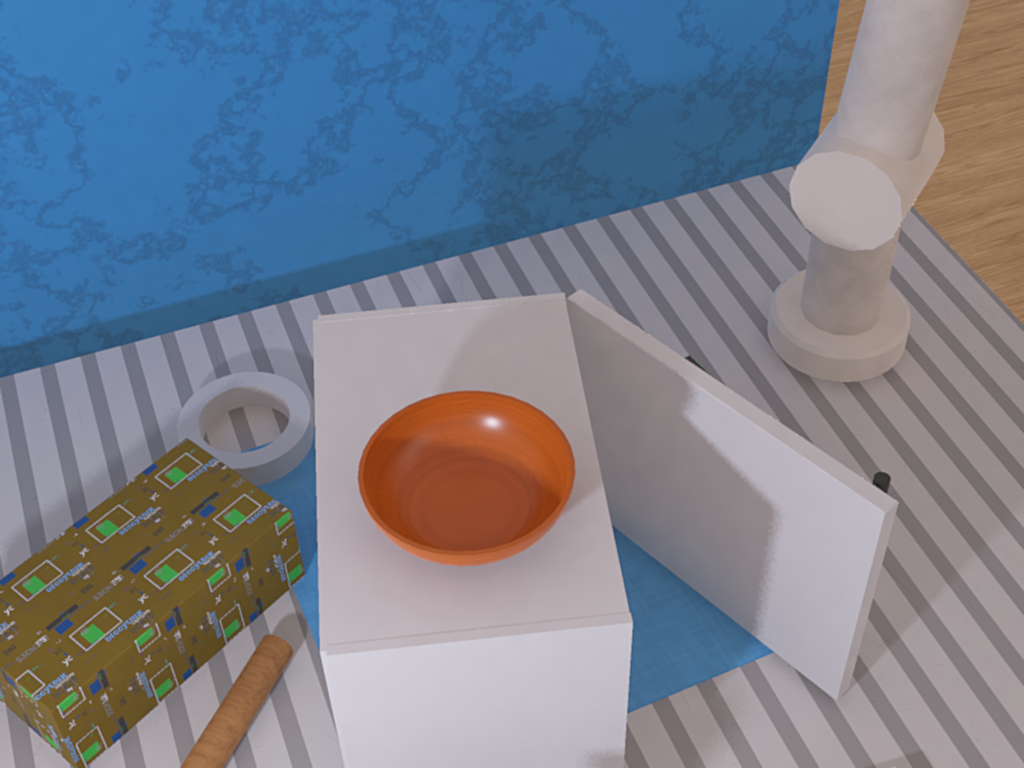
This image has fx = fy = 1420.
For the bowl @ 466,477 versus pixel 257,379, the deeper object is pixel 257,379.
Pixel 645,634 appears at a camera distance of 104.8 centimetres.
The depth of pixel 505,398 is 87.2 centimetres.
From the viewpoint of this photo, pixel 11,123 is 119.4 centimetres away.
The camera sees pixel 253,520 at a depth of 103.0 centimetres.
The distance separating pixel 645,634 and the bowl @ 466,477 is roughly 24.9 centimetres.
